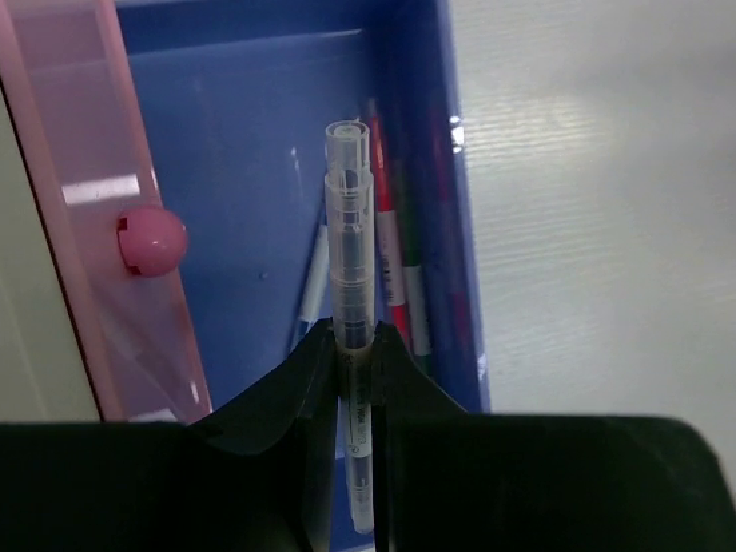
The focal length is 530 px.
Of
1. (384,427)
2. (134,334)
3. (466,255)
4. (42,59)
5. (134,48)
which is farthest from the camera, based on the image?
(134,48)

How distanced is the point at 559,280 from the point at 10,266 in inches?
10.14

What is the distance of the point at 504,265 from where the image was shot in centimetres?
28.2

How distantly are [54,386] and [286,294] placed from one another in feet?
0.533

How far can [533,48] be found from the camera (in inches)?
10.17

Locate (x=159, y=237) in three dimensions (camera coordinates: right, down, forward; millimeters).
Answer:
(-53, -10, 133)

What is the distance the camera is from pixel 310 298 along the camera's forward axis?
26.3 centimetres

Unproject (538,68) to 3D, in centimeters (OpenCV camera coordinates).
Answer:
(8.7, -10.5, 26.1)

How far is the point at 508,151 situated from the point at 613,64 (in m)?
0.072

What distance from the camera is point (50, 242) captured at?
0.327ft

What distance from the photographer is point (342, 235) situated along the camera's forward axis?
11.0 cm

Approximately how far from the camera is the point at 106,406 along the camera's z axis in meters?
0.110

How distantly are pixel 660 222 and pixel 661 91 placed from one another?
71 millimetres

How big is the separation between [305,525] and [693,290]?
0.300 metres

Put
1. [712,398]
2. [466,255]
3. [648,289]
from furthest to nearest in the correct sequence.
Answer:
[712,398] > [648,289] > [466,255]

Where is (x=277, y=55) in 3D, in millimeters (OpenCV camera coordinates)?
(-42, -102, 240)

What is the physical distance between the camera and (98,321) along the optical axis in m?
0.107

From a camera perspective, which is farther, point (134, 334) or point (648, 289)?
point (648, 289)

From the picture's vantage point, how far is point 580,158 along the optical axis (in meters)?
0.275

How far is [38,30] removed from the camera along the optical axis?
99mm

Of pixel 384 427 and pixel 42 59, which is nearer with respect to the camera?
pixel 384 427

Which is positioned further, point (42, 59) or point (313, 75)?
point (313, 75)

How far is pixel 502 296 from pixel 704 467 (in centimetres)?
25.9
